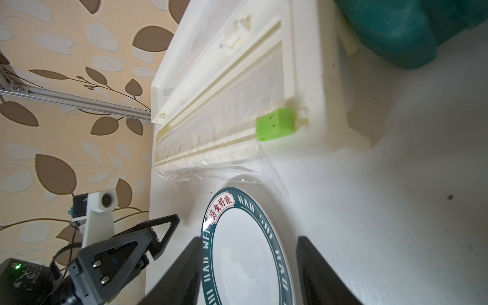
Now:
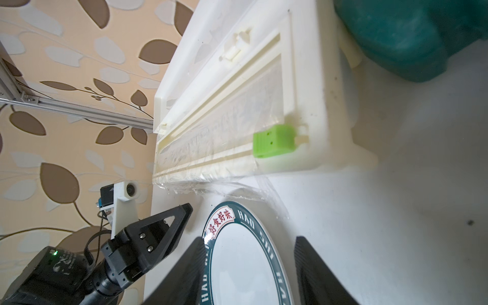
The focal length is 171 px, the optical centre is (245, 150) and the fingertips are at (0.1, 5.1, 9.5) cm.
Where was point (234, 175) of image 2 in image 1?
[237, 159]
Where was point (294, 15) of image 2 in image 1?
[295, 3]
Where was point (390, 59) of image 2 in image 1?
[384, 46]
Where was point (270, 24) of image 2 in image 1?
[271, 11]
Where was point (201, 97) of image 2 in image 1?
[201, 86]
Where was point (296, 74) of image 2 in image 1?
[297, 61]
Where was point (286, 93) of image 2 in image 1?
[287, 79]
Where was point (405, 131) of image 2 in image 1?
[396, 116]
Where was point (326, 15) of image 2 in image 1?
[325, 4]
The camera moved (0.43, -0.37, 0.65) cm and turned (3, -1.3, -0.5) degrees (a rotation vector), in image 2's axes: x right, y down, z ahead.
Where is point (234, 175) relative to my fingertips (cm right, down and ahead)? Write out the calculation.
In image 1: (237, 159)
Lens distortion: small
With the camera's turn undone = (237, 159) rotated by (-3, 1.3, 0.5) degrees = (241, 168)
Shift in x = 241 − 234 = 7 px, too small to triangulate
Estimated depth ≈ 11.6 cm
Right of the camera = (x − centre x) × depth / focal length = (234 − 245) × 11.6 / 171 = -0.7 cm
Down from the camera = (y − centre y) × depth / focal length = (175 − 150) × 11.6 / 171 = 1.7 cm
Offset = (right, down, depth) − fingertips = (-0.7, 1.7, 11.6) − (0.1, 5.1, 9.5) = (-0.8, -3.4, 2.1) cm
Between the fingers? no
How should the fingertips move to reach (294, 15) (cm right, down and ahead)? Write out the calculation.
In image 1: (295, 3)
Lens distortion: small
With the camera's turn undone = (295, 3) rotated by (-3, 1.3, 0.5) degrees = (298, 17)
Shift in x = 298 − 294 = 4 px, too small to triangulate
Estimated depth ≈ 8.7 cm
Right of the camera ≈ 2.5 cm
Down from the camera ≈ -6.4 cm
Offset = (right, down, depth) − fingertips = (2.5, -6.4, 8.7) − (0.1, 5.1, 9.5) = (2.4, -11.5, -0.8) cm
Between the fingers? no
